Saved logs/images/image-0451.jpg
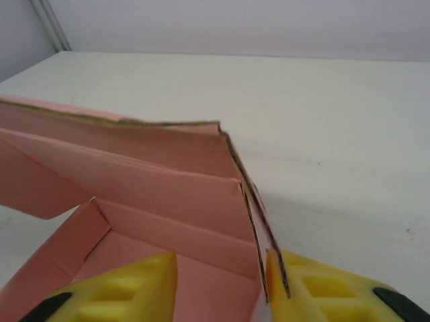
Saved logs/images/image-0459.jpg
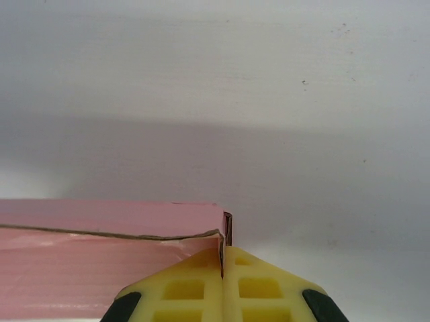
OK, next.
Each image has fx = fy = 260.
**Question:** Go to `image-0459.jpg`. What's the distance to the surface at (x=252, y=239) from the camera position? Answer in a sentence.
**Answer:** Seen from the camera, the surface at (x=252, y=239) lies at a depth of 7.8 inches.

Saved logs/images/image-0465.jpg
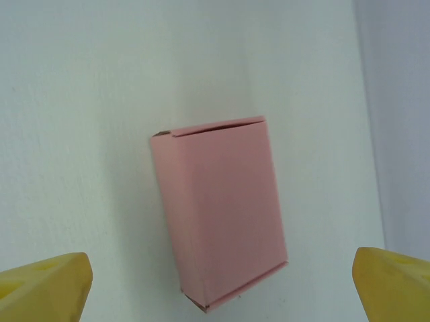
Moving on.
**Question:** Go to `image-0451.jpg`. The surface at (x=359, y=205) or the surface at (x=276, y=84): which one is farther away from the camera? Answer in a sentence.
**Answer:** Comparing the surface at (x=276, y=84) and the surface at (x=359, y=205), the more distant object is the surface at (x=276, y=84).

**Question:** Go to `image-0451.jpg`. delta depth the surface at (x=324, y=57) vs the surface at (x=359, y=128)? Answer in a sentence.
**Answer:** Measured from the camera, the surface at (x=324, y=57) sits behind the surface at (x=359, y=128) by 5.7 inches.

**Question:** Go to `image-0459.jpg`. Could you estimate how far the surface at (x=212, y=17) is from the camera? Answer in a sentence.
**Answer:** From the lens, the surface at (x=212, y=17) is about 10.0 inches away.

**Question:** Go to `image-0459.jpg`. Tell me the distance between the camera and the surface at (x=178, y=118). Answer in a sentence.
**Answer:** The surface at (x=178, y=118) lies at roughly 8.9 inches from the camera.

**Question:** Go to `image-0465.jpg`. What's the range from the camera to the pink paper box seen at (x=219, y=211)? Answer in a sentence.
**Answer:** Measured from the camera, the pink paper box seen at (x=219, y=211) is 8.2 inches away.

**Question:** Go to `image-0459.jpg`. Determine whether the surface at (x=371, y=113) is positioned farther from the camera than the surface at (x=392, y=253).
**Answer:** yes

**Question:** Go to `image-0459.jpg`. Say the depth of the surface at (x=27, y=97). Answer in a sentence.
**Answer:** The picture puts the surface at (x=27, y=97) at a depth of 9.4 inches.

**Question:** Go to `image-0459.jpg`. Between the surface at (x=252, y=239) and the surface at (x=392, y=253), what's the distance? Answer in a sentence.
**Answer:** The vector from the surface at (x=252, y=239) to the surface at (x=392, y=253) has a length of 4.0 inches.

